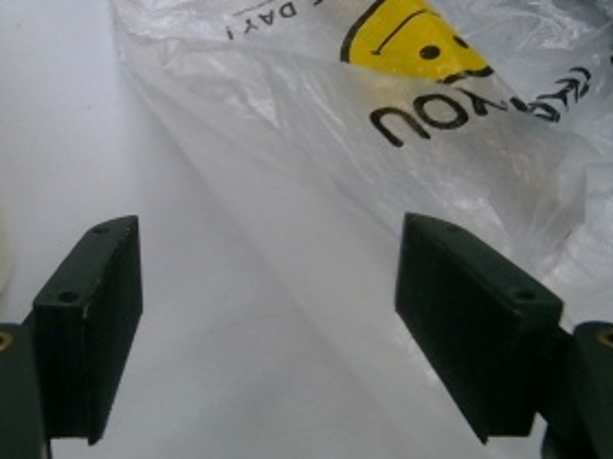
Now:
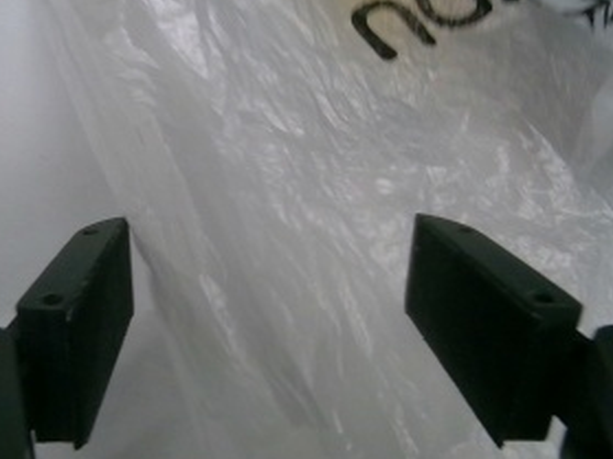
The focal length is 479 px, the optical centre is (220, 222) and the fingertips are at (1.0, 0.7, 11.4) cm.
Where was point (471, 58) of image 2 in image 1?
[454, 149]
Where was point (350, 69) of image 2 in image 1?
[372, 149]
